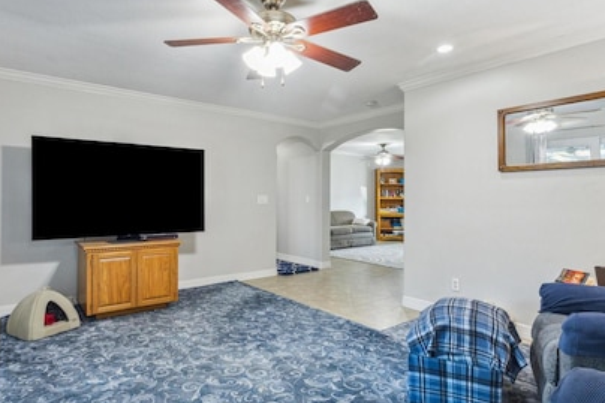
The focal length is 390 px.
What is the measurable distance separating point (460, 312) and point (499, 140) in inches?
75.9

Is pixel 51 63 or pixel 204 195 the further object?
pixel 204 195

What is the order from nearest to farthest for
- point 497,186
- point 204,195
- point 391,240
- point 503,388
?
point 503,388 < point 497,186 < point 204,195 < point 391,240

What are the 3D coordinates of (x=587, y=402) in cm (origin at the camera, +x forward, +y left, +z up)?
(129, -89, -63)

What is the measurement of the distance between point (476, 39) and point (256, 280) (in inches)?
155

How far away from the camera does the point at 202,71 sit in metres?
3.71

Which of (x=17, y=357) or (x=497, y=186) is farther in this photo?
(x=497, y=186)

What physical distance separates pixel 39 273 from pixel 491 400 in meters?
4.12

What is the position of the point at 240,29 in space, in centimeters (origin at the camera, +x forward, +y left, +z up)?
(283, 48, 129)

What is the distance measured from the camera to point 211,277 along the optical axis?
5.17m

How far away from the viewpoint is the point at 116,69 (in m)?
3.64

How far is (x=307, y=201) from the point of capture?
6.95 m

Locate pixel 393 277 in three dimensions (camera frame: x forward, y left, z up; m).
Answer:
(5.87, -1.31, -1.13)

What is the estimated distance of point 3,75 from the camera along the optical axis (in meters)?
3.58

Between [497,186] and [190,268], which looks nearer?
[497,186]

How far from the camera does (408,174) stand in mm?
4304

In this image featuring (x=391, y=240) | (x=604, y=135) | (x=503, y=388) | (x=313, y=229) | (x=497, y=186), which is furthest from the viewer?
(x=391, y=240)

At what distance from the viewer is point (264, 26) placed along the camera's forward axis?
2.23 meters

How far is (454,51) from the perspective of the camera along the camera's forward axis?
3.40m

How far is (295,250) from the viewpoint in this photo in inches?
284

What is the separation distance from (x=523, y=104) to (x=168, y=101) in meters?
3.82

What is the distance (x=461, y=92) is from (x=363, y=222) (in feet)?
20.1

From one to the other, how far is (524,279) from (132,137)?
14.1 ft
